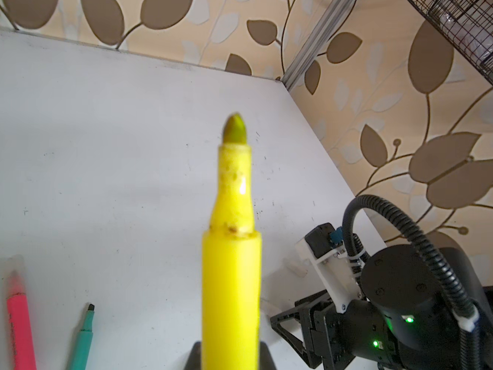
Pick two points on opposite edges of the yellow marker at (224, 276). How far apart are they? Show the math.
True size ≈ 1.4 cm
Edge pixels: (202, 276), (260, 276)
Apparent size = 260 - 202 = 58 px
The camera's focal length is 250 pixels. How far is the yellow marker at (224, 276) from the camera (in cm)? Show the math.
Depth = focal length · true size / apparent size = 250 · 1.4 / 58 = 6.0 cm
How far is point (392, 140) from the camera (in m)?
0.62
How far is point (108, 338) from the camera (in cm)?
26.5
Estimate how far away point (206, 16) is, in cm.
54.1
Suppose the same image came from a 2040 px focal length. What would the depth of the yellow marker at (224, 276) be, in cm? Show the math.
Depth = focal length · true size / apparent size = 2040 · 1.4 / 58 = 49.2 cm
